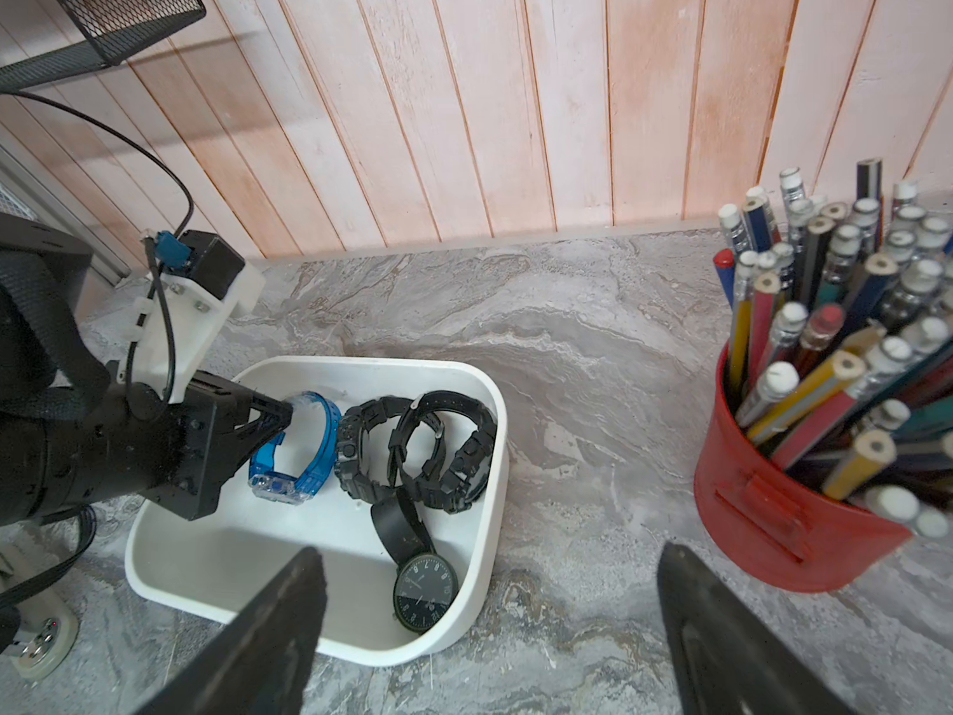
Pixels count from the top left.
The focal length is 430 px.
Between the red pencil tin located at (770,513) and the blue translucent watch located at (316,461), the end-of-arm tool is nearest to the red pencil tin.
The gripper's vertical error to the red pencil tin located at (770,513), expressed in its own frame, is 6.0 cm down.
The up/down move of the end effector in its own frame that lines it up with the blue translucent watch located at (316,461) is 13.5 cm down.
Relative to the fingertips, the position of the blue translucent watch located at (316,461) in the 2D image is higher.
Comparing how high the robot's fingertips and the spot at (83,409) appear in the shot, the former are lower.
